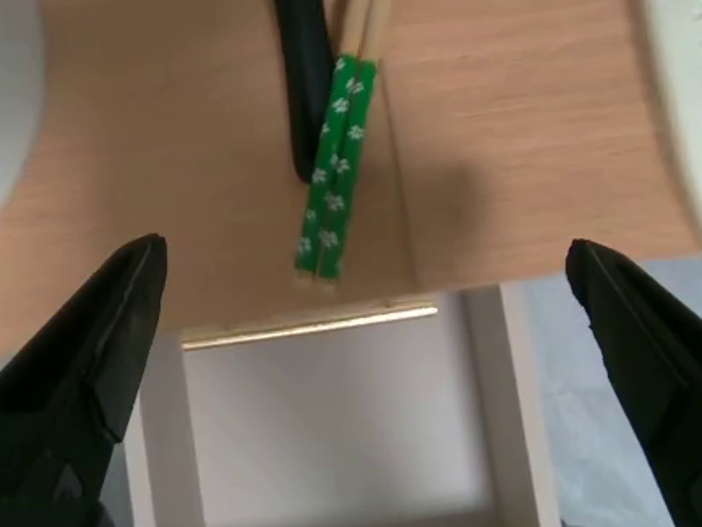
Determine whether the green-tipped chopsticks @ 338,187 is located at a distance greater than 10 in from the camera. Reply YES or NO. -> NO
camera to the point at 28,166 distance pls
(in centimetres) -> Roughly 18.3 cm.
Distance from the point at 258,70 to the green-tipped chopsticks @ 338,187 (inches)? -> Best guess: 2.2 in.
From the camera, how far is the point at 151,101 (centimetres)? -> Close to 18.9 cm.
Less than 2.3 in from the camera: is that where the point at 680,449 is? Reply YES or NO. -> NO
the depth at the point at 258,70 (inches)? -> I'd estimate 7.5 in.
